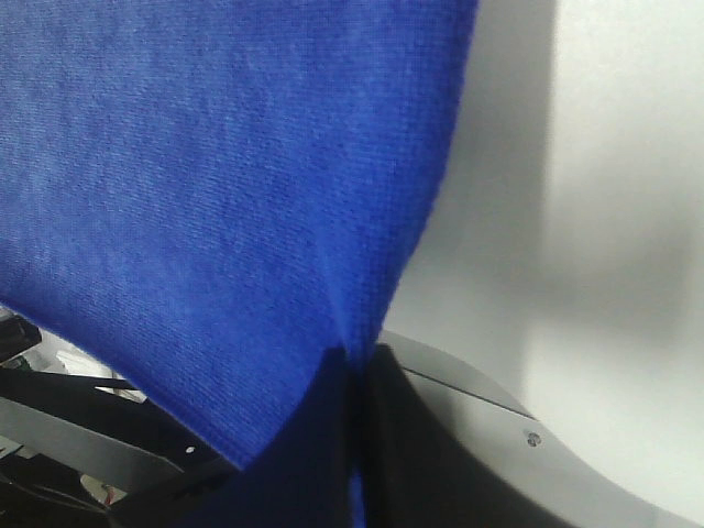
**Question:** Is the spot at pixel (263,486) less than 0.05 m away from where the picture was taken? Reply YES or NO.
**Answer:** NO

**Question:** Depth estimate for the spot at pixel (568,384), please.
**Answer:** 0.130 m

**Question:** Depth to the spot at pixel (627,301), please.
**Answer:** 0.112 m

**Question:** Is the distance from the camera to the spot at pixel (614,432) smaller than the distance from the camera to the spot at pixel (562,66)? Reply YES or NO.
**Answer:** NO

